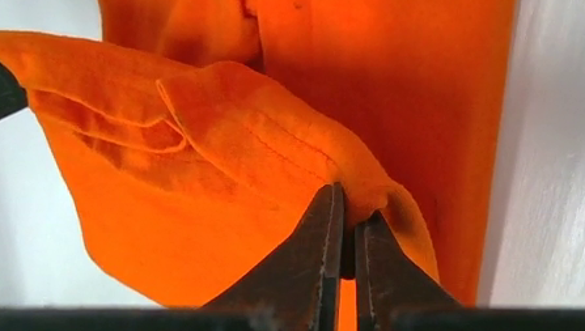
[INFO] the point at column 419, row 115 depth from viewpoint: 19cm
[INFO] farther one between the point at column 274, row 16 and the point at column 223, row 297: The point at column 274, row 16
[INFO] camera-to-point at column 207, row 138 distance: 18cm
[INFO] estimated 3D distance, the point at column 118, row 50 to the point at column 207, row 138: 7cm
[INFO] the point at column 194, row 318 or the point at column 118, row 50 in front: The point at column 194, row 318
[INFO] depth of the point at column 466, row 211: 19cm
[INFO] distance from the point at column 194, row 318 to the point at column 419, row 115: 16cm
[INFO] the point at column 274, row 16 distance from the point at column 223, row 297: 15cm
